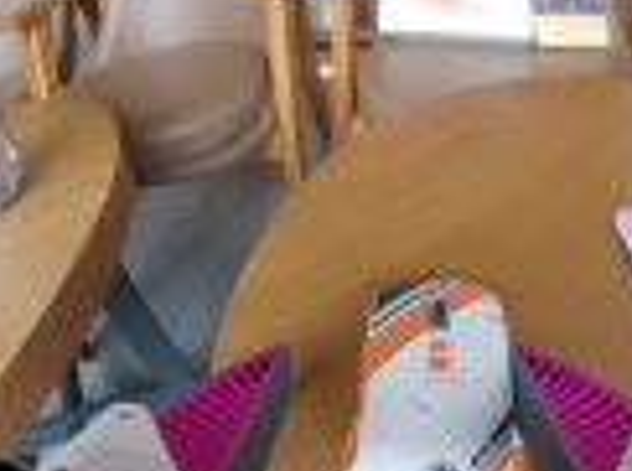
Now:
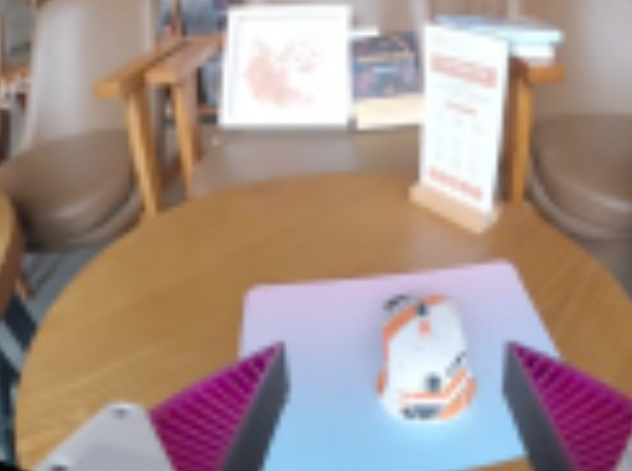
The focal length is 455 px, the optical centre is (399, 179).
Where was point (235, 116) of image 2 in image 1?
[395, 21]
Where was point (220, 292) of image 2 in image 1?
[567, 217]
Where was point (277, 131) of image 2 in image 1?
[446, 41]
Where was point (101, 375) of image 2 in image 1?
hidden
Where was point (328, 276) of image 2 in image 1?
out of view
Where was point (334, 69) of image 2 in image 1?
out of view
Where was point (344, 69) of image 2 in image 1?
out of view
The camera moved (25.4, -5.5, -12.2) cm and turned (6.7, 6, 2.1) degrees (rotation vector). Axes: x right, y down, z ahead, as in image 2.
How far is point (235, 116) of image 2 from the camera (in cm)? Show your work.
Match in image 1: (395, 21)
Lens distortion: too large to triangulate
Estimated depth ~ 94.3 cm
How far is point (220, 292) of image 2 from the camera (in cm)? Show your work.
Match in image 1: (567, 217)
Lens distortion: too large to triangulate
Estimated depth ~ 40.6 cm
